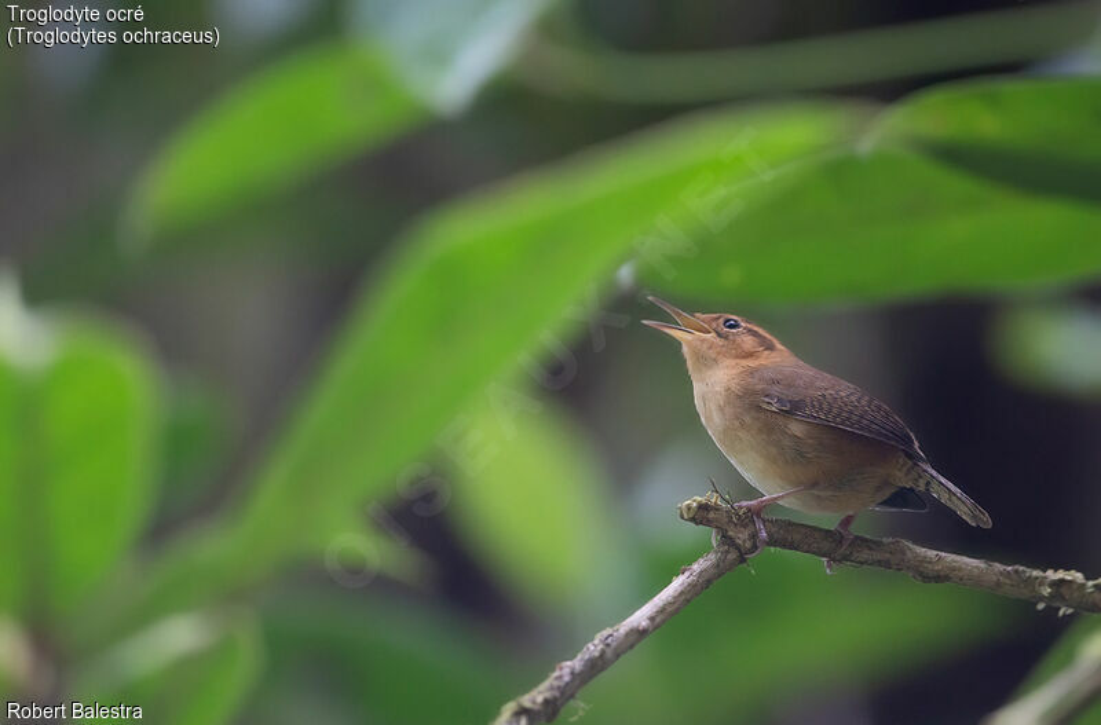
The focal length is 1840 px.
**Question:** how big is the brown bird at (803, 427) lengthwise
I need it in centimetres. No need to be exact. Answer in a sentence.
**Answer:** The maximum extent of the brown bird at (803, 427) is roughly 10 cm.

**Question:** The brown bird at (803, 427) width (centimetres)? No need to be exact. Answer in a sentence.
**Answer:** Measured across, the brown bird at (803, 427) comes to 4 cm.

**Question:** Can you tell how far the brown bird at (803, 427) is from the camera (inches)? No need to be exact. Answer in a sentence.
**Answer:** From where the picture was taken, the brown bird at (803, 427) is about 17 in away.

